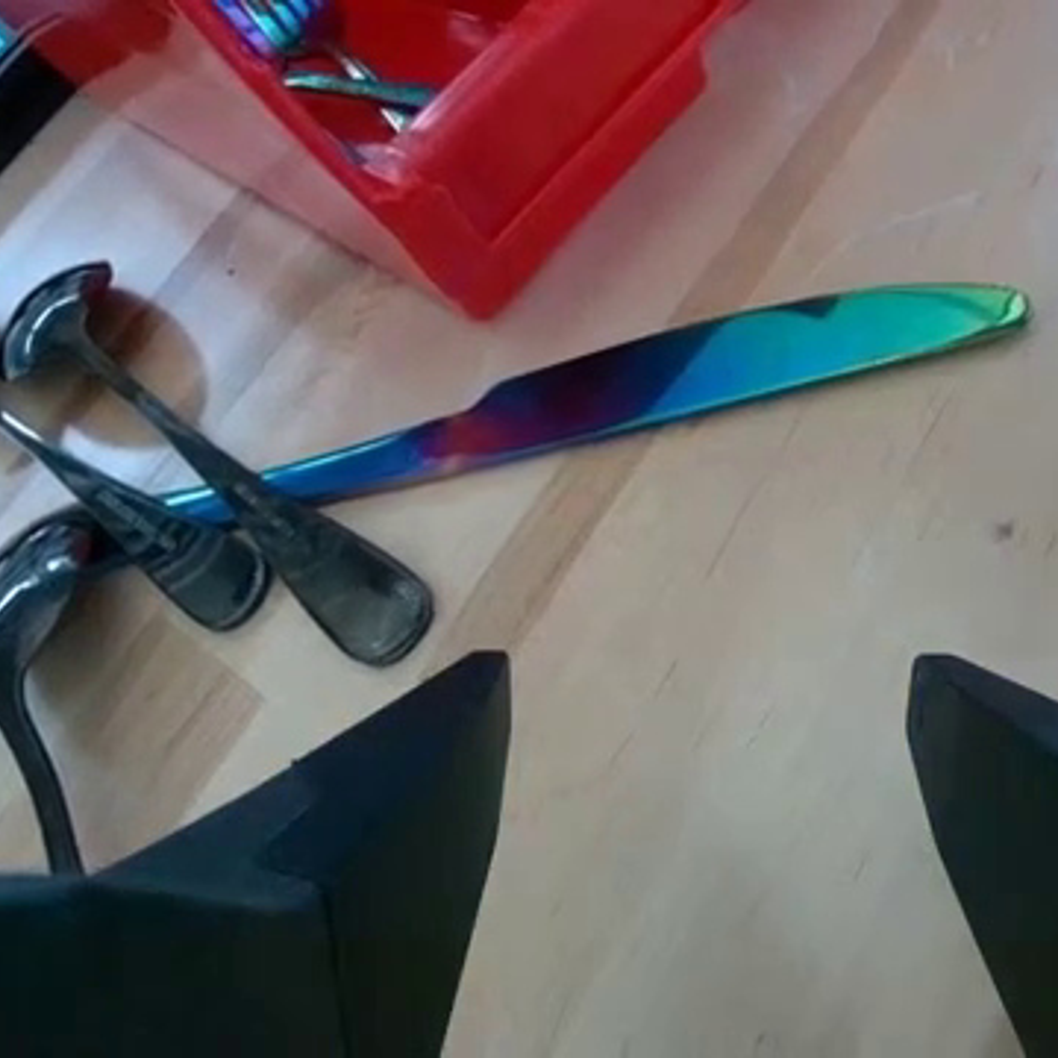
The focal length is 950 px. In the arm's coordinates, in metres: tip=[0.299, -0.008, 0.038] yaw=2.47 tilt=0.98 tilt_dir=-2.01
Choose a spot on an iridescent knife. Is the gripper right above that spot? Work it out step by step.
Iridescent knife: at (627, 386)
Going straight down, the gripper lands at: (763, 814)
Offset right in the image ≈ -0.018 m
Offset up in the image ≈ 0.087 m
Image right, in the arm's axes = (cos(yaw), sin(yaw)) = (cos(2.47), sin(2.47)) = (-0.783, 0.622)
Image up, in the arm's axes = (-sin(yaw), cos(yaw)) = (-0.622, -0.783)
Move = offset right × image right + offset up × image up = -0.018 × (-0.783, 0.622) + 0.087 × (-0.622, -0.783) = (-0.040, -0.079) m
New position = tip + move = (0.299, -0.008) + (-0.040, -0.079) = (0.259, -0.087) m
Length of the move = √((-0.040)² + (-0.079)²) = 0.089 m
Lined up (within 0.02 m)? 0.089 ≥ 0.02, so no
